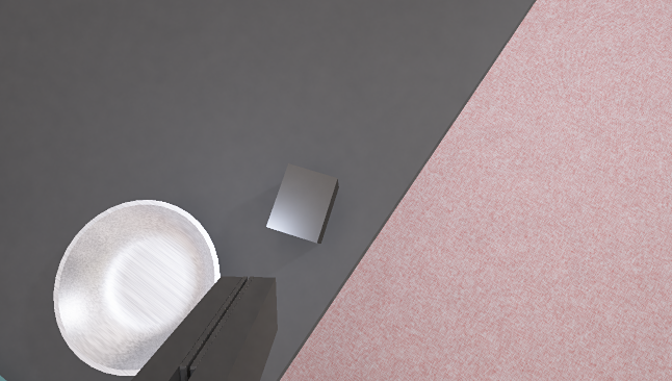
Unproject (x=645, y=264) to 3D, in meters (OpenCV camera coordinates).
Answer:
(0.865, 0.209, 0.852)

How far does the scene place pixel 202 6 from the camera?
24.9cm

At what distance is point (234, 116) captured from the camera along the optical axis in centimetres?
23.0

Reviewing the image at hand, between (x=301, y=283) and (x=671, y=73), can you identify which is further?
(x=671, y=73)

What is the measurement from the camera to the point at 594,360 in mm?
812

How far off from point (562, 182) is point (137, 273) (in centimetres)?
106.6

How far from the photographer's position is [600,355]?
0.814 meters

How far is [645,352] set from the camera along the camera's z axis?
2.660ft

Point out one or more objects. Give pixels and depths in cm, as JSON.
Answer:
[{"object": "block", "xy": [304, 203], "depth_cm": 18.6}, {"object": "bowl", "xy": [131, 283], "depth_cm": 20.6}]

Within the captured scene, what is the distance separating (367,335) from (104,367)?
2.506ft

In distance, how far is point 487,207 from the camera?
898 mm

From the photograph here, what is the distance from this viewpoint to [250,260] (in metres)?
0.209

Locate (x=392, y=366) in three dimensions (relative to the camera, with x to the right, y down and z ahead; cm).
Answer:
(15.5, 48.1, 82.8)

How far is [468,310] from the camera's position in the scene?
847 millimetres

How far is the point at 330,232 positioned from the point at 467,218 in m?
0.789

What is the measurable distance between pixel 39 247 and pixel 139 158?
0.302 ft
